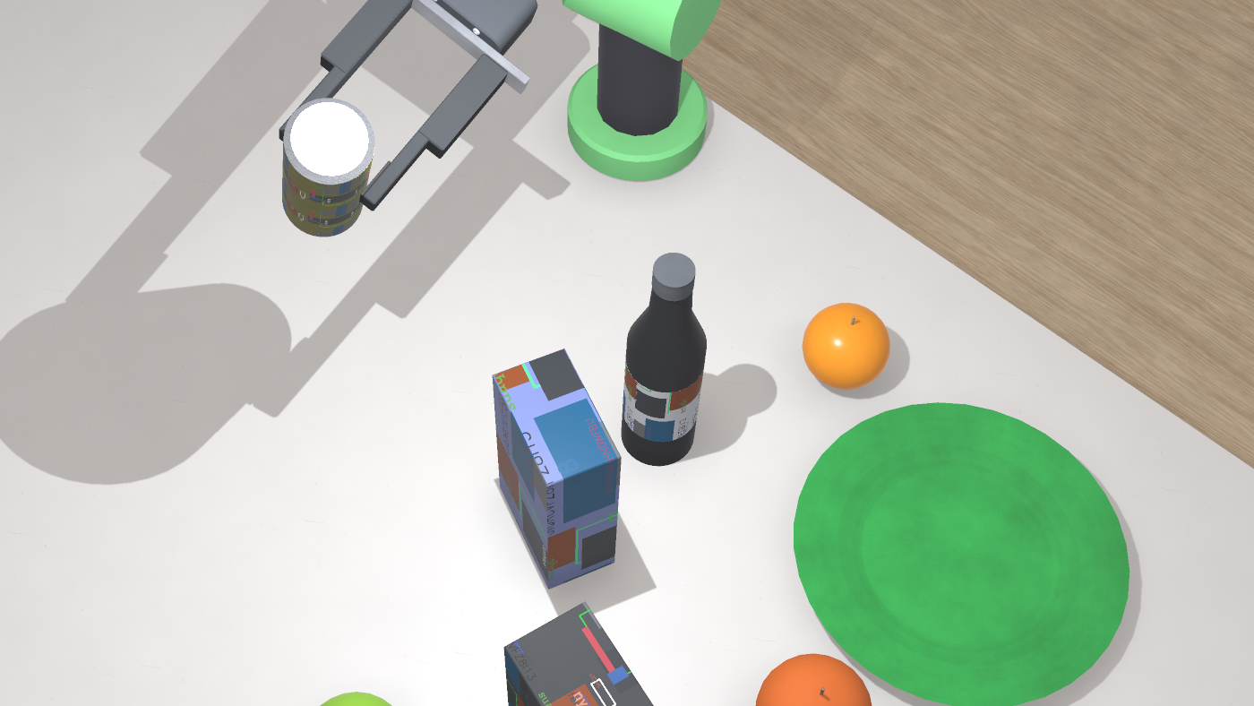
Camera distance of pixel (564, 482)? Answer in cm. 110.3 centimeters.
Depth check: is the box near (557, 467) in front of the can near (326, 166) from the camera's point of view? Nope.
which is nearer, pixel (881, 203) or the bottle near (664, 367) The bottle near (664, 367).
